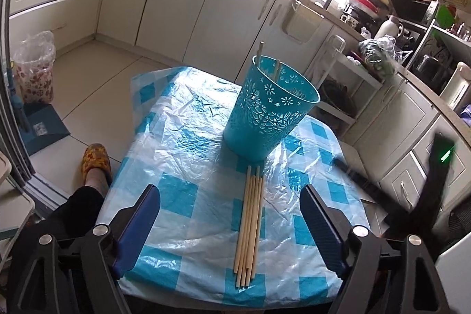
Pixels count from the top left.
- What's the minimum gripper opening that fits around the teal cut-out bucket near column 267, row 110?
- 108 millimeters
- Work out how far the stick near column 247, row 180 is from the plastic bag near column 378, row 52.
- 1043 millimeters
